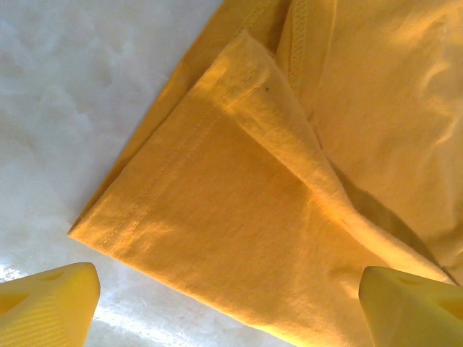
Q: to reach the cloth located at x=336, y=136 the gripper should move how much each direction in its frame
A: 68mm right, 15mm up, 104mm forward
